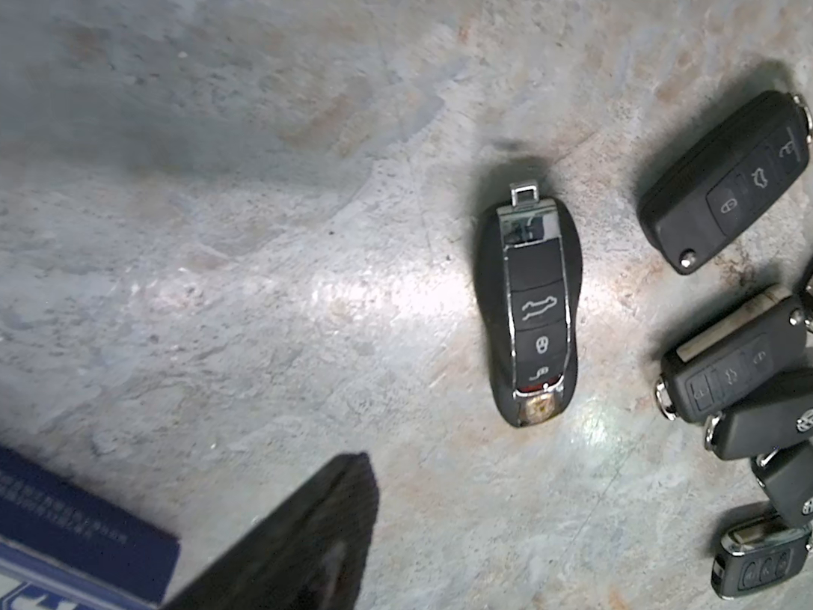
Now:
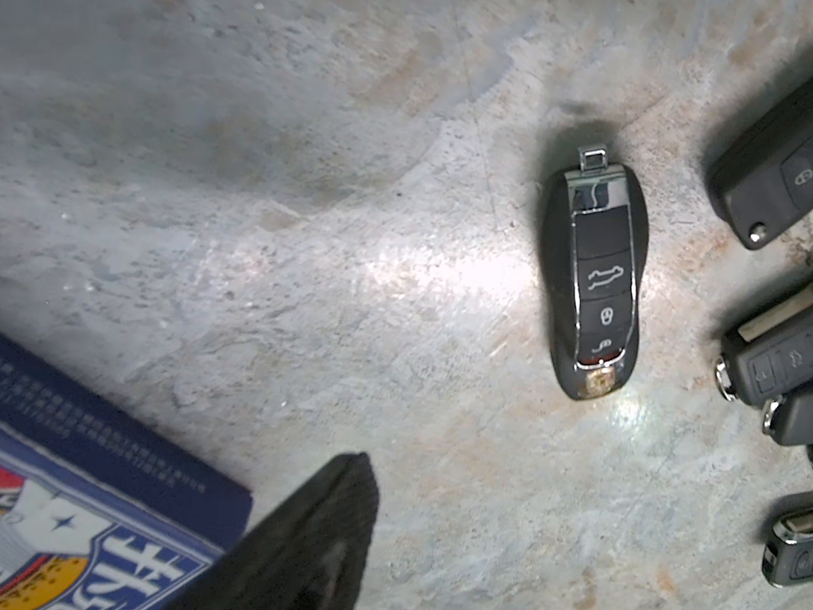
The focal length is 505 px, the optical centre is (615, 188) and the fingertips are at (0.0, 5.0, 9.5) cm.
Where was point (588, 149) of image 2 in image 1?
[520, 185]
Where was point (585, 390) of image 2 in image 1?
[525, 417]
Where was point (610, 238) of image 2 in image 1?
[543, 269]
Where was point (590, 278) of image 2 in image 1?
[524, 309]
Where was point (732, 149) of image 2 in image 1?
[662, 180]
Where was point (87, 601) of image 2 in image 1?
out of view
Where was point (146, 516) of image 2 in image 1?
[60, 572]
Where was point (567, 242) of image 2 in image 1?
[500, 275]
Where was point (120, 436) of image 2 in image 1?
[32, 490]
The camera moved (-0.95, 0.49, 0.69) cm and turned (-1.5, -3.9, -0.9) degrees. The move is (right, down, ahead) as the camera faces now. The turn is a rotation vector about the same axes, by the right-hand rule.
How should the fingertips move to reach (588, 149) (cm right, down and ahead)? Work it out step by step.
Same point in image 1: (520, 185)
Lens distortion: small
Without the rotation = (520, 185) rotated by (1.5, 3.9, 0.9) degrees = (555, 171)
Parallax in x = 555 - 588 = -33 px
Pixels from centre = 555 - 615 = -60 px
Depth = (focal length * move right - pixels from centre * move ahead) / parallax = (505 * (-0.95) - (-60) * 0.69) / (-33) = (-479.75 - (-41.4)) / (-33) = -438.35 / (-33) = 13.3 cm
Right of the camera = (x - centre x) * depth / focal length = (588 - 615) * 13.3 / 505 = -0.7 cm
Down from the camera = (y - centre y) * depth / focal length = (149 - 188) * 13.3 / 505 = -1.0 cm
Offset = (right, down, depth) - fingertips = (-0.7, -1.0, 13.3) - (0.0, 5.0, 9.5) = (-0.7, -6.0, 3.8) cm
Between the fingers? no
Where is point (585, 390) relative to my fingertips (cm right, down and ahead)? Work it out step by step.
Same point in image 1: (525, 417)
Lens distortion: small
Without the rotation = (525, 417) rotated by (1.5, 3.9, 0.9) degrees = (558, 398)
Parallax in x = 558 - 585 = -27 px
Pixels from centre = 558 - 615 = -57 px
Depth = (focal length * move right - pixels from centre * move ahead) / parallax = (505 * (-0.95) - (-57) * 0.69) / (-27) = (-479.75 - (-39.33)) / (-27) = -440.42 / (-27) = 16.3 cm
Right of the camera: about -1.0 cm
Down from the camera: about 6.1 cm
Offset = (right, down, depth) - fingertips = (-1.0, 6.1, 16.3) - (0.0, 5.0, 9.5) = (-1.0, 1.1, 6.8) cm
Between the fingers? no
